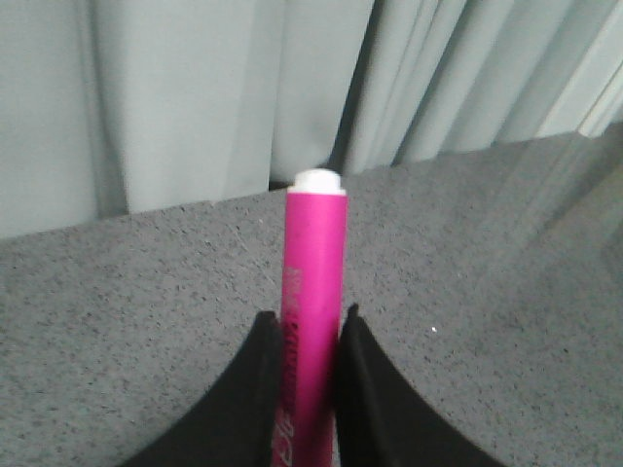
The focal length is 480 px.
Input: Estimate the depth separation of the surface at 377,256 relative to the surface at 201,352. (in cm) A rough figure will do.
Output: 11
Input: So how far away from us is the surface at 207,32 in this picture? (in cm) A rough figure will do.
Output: 30
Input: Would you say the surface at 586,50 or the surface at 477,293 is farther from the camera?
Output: surface at 586,50
